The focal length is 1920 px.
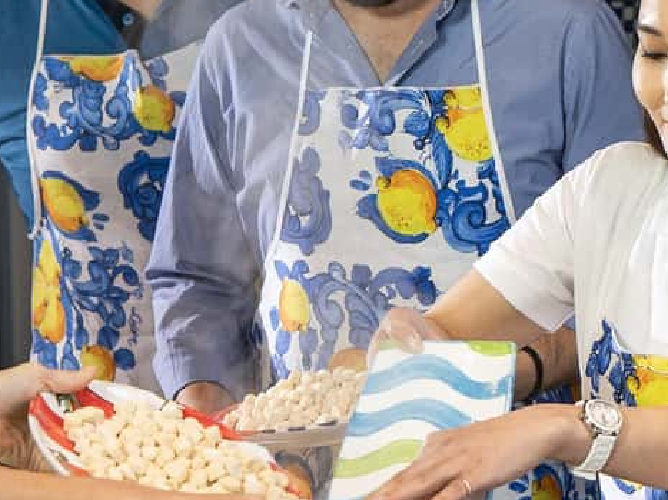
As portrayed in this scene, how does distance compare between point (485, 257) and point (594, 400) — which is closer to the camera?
point (594, 400)

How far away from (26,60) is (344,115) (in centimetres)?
69

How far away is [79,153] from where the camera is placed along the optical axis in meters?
2.91

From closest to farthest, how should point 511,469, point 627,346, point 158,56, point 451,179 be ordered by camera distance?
point 511,469
point 627,346
point 451,179
point 158,56

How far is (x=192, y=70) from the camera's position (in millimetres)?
2915

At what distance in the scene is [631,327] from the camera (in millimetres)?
1960

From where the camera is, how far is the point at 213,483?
162 cm

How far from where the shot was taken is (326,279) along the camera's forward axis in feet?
8.29

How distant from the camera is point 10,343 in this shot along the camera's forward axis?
175 inches

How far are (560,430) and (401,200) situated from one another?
85 centimetres

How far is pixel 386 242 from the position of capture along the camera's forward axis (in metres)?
2.49

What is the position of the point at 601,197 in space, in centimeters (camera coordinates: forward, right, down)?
(204, 28, -6)

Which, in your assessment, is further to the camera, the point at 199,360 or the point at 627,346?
the point at 199,360

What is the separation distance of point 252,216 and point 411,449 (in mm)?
1031

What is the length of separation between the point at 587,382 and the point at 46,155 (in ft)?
3.90

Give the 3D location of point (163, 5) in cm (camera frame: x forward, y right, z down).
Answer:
(295, -26, -38)

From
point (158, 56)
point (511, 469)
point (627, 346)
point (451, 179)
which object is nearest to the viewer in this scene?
point (511, 469)

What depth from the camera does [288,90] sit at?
2539mm

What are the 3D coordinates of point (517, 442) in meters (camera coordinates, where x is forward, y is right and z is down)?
(1.63, 0.16, 0.16)

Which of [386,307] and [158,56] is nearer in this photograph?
[386,307]

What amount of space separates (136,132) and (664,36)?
1.21 m

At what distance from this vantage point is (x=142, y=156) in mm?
2918

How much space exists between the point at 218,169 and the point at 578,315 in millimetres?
723
